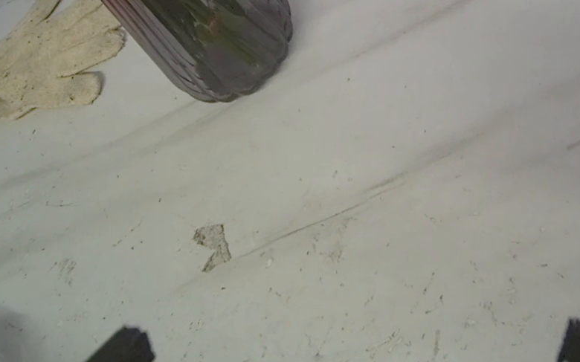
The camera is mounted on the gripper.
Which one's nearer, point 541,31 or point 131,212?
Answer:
point 541,31
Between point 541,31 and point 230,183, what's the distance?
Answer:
0.227 m
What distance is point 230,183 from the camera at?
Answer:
0.362 m
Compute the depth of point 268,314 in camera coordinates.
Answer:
0.318 m
